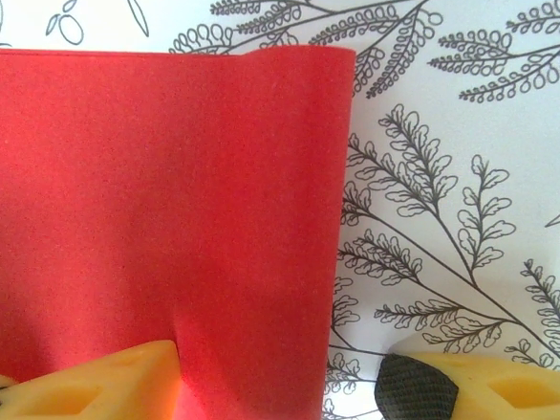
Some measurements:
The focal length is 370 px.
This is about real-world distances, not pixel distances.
Report the point-to-point distance between point (534, 118) and point (81, 186). Tell me briefly.
Answer: The straight-line distance between point (534, 118) and point (81, 186) is 91 mm.
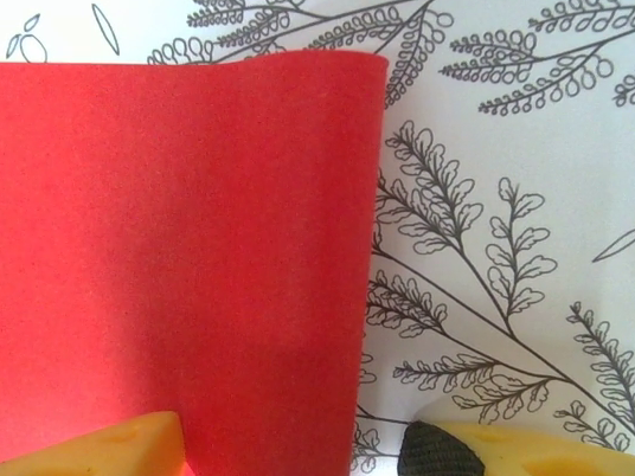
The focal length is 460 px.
Report the point-to-point distance between point (77, 401) and point (120, 411). Tell me briefly.
Answer: The straight-line distance between point (77, 401) and point (120, 411) is 10 mm.
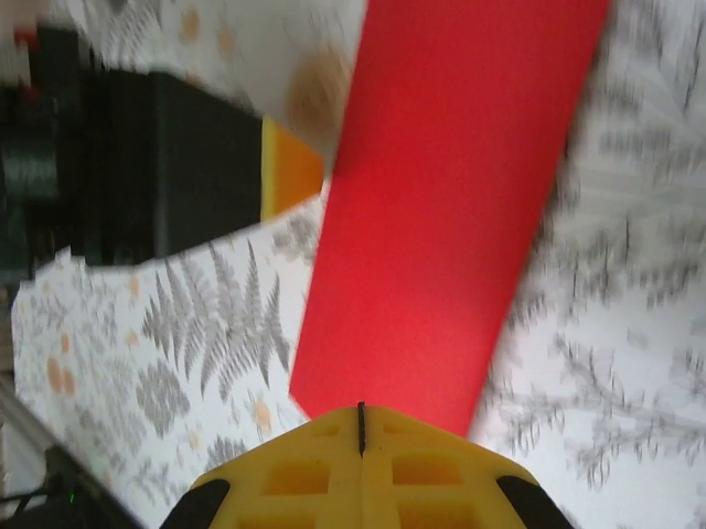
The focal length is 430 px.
Report the point-to-point distance between point (93, 30) and point (12, 332). Tell me briefly.
Answer: The straight-line distance between point (93, 30) and point (12, 332) is 402 mm.
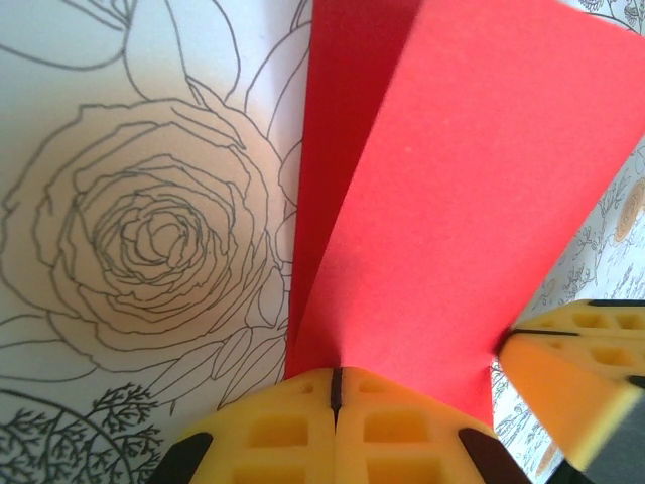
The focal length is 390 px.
Report the point-to-point distance between point (198, 399) and point (464, 148). Tell me briefly.
Answer: The straight-line distance between point (198, 399) and point (464, 148) is 74 mm.
